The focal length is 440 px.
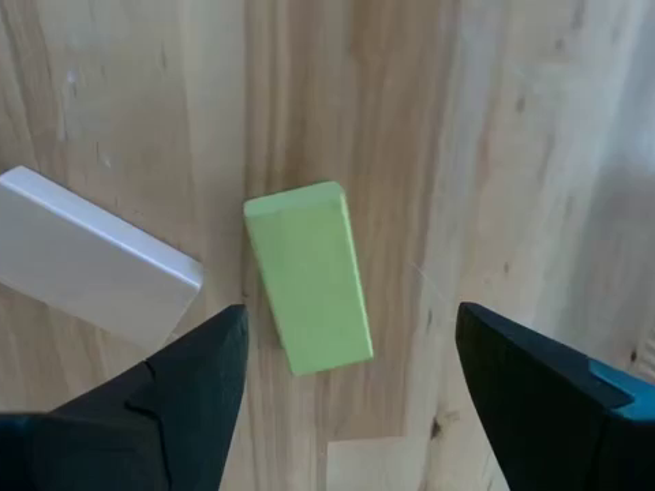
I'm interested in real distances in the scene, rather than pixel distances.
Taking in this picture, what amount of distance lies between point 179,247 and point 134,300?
2.2cm

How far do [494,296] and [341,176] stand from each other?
0.256 ft

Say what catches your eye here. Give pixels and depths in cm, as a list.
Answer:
- tan block [82,274]: 13.2 cm
- light green block [310,296]: 13.8 cm

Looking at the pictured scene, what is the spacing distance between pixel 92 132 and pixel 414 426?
0.168 meters

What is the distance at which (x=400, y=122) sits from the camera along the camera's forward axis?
0.449ft

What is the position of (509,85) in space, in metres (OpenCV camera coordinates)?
(0.056, -0.049, 0.137)

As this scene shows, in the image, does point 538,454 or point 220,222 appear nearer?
point 538,454

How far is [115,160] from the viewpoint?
128 mm

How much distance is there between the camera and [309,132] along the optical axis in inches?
5.27

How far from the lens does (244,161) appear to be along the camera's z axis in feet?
0.441

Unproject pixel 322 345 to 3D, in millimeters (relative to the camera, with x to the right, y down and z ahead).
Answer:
(-2, 33, 145)

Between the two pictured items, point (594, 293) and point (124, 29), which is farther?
point (594, 293)

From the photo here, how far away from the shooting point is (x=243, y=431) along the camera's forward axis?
0.180 metres

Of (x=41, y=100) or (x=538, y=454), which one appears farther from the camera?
(x=41, y=100)

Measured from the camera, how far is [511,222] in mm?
158

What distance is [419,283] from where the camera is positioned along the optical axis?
163 millimetres

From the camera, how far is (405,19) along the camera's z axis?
0.125 m

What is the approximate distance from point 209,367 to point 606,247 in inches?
6.18
